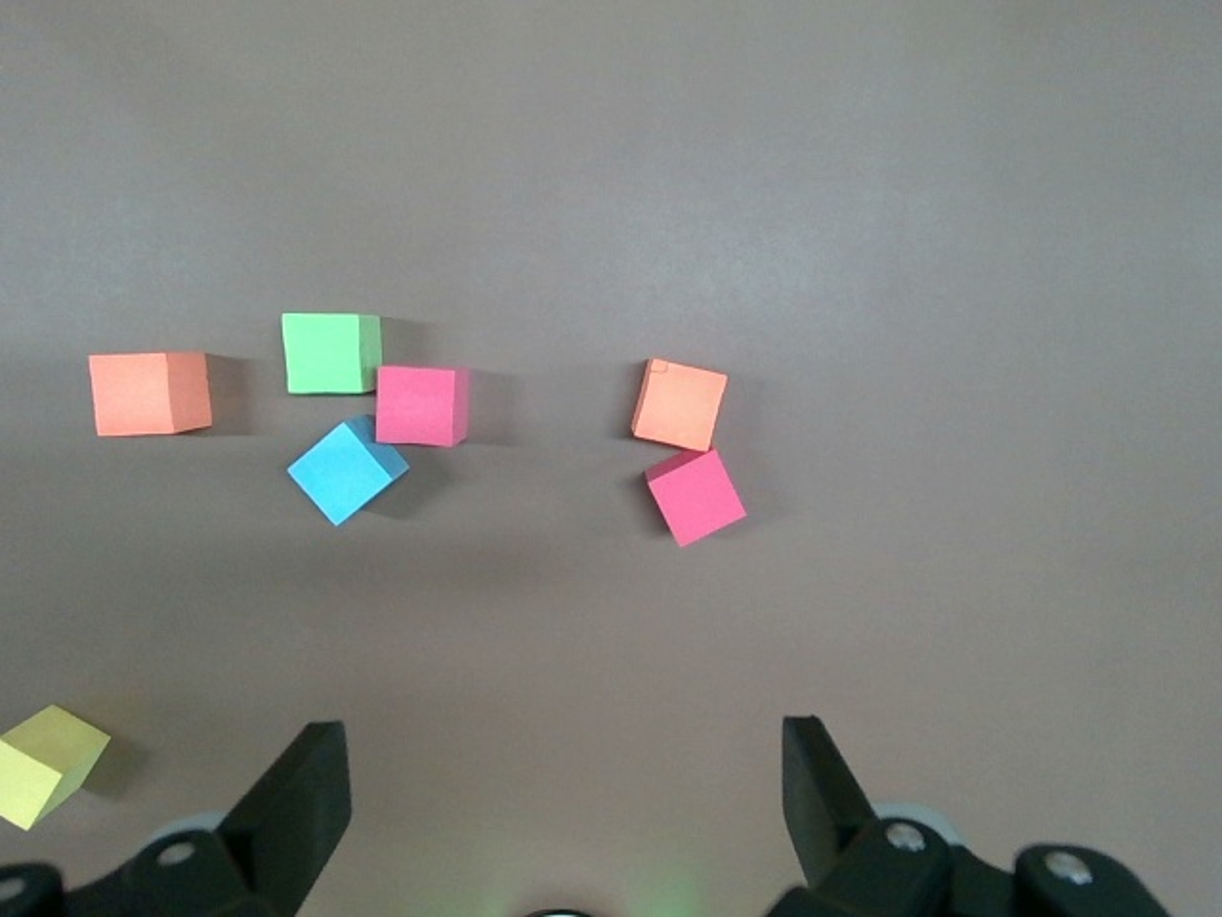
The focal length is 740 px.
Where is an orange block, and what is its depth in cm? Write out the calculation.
Pixel: (146, 392)
Edge pixels: (149, 354), (152, 433)
Span in pixels = sqrt((152 - 149)^2 + (433 - 354)^2) = 79 px
Real span: about 6.0 cm
Depth = focal length * real span / span in pixels = 740 * 6.0 / 79 = 56.2 cm
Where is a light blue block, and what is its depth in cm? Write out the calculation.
Pixel: (346, 469)
Edge pixels: (310, 498), (379, 443)
Span in pixels = sqrt((379 - 310)^2 + (498 - 443)^2) = 88 px
Real span: about 6.9 cm
Depth = focal length * real span / span in pixels = 740 * 6.9 / 88 = 58.0 cm
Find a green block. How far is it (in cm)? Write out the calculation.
Pixel: (333, 352)
Edge pixels: (285, 353), (380, 353)
Span in pixels = 380 - 285 = 95 px
Real span: about 7.1 cm
Depth = focal length * real span / span in pixels = 740 * 7.1 / 95 = 55.3 cm
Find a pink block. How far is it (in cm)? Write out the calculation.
Pixel: (694, 491)
Edge pixels: (660, 510), (727, 477)
Span in pixels = sqrt((727 - 660)^2 + (510 - 477)^2) = 75 px
Real span: about 5.9 cm
Depth = focal length * real span / span in pixels = 740 * 5.9 / 75 = 58.2 cm
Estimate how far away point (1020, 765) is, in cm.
68.9
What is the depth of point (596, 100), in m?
0.59
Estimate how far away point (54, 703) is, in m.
0.67
